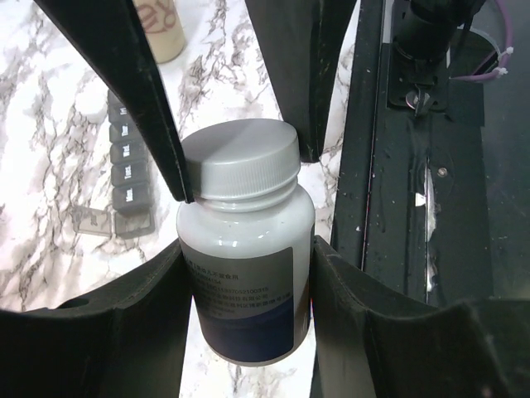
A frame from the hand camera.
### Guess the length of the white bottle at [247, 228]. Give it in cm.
9.2

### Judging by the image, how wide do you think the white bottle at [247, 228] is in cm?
4.5

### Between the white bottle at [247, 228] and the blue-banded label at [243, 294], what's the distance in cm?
2.4

